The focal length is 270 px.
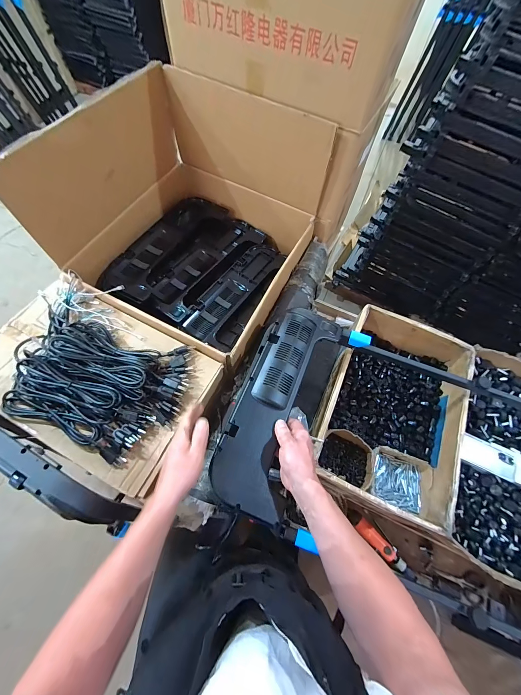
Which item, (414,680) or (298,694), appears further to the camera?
(414,680)

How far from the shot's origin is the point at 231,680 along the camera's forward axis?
9.88 inches

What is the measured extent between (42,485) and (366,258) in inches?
60.91

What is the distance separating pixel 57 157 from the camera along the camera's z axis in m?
0.622

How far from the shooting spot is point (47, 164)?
0.614 m

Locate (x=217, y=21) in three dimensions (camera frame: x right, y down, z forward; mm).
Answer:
(-96, -723, 604)

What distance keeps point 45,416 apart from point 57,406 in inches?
1.28

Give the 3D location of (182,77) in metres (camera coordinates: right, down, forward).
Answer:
(-0.208, -0.719, 0.725)

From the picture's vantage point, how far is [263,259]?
3.178 ft

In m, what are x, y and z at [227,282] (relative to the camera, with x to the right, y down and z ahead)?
(-0.112, -0.219, 0.911)

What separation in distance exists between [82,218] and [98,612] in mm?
866

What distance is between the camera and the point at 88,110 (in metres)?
0.616

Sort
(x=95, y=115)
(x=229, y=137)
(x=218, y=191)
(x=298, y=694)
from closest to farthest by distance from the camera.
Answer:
(x=298, y=694) → (x=95, y=115) → (x=229, y=137) → (x=218, y=191)

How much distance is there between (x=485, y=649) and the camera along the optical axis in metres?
1.050

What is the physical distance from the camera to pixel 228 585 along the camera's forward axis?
43.3 cm

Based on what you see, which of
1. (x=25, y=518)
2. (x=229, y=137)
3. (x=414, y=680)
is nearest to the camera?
(x=414, y=680)

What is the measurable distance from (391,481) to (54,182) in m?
1.167

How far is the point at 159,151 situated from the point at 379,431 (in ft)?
3.602

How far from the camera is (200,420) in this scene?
49.9 centimetres

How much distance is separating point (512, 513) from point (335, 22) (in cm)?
120.6

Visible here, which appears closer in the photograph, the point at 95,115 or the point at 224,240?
the point at 95,115

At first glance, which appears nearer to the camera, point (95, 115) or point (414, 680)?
point (414, 680)

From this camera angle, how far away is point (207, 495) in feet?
1.967
